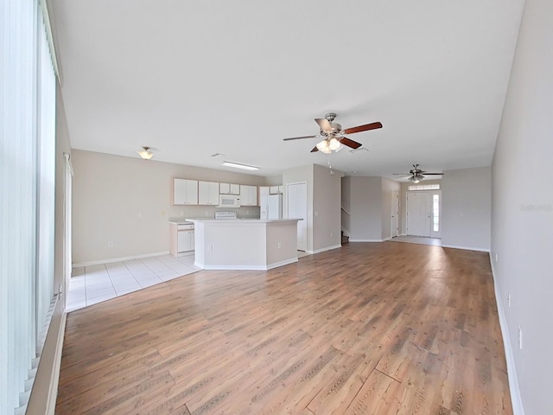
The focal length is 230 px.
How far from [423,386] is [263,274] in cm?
309

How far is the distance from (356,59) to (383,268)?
4.31 metres

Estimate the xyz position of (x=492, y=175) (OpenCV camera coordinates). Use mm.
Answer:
(4915, -716, 5195)

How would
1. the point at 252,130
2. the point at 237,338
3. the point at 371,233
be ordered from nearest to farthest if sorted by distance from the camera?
the point at 237,338, the point at 252,130, the point at 371,233

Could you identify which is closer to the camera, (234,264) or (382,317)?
(382,317)

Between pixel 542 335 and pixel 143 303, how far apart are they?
12.5 feet

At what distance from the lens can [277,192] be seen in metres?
7.86

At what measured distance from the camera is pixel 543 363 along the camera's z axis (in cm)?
105

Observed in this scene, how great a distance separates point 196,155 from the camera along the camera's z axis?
5.44 m

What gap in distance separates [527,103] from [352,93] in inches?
57.0

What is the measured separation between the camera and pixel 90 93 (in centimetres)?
259

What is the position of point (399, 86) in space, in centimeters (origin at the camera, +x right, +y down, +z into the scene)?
(127, -126, 237)

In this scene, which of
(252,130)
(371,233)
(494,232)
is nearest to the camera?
(252,130)

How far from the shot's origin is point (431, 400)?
62.0 inches

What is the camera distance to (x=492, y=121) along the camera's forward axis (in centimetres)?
329

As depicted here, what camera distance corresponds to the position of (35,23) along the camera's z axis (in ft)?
3.73

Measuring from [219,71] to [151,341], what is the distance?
2.73m

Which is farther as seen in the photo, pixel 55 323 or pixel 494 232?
pixel 494 232

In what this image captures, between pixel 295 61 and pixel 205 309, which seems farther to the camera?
pixel 205 309

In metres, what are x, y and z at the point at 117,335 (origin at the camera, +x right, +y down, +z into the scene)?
(-1.68, 1.34, 2.41)

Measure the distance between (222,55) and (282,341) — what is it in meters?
2.69

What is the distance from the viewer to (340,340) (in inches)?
90.6

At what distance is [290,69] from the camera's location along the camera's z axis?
6.93 ft
